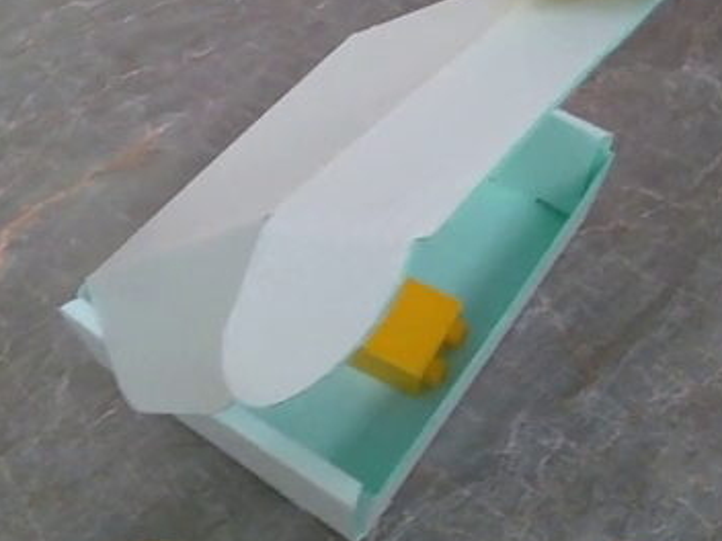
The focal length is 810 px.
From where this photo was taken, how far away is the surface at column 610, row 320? 10.9 in.
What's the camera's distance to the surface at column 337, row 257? Estimated at 5.6 in.
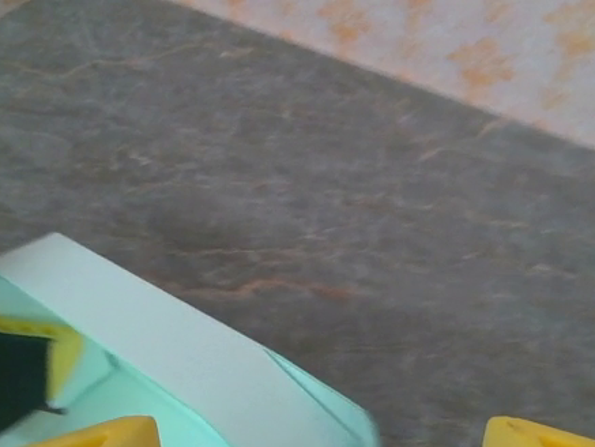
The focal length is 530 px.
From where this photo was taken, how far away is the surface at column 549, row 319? 14.5 in.
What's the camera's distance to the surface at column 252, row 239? Estimated at 16.6 in.
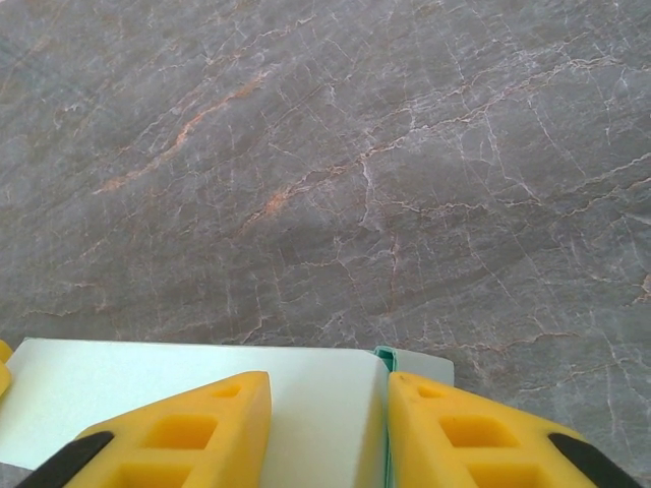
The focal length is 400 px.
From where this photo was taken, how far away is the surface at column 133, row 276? 11.3 in.
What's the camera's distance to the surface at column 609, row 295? Estimated at 6.6 in.
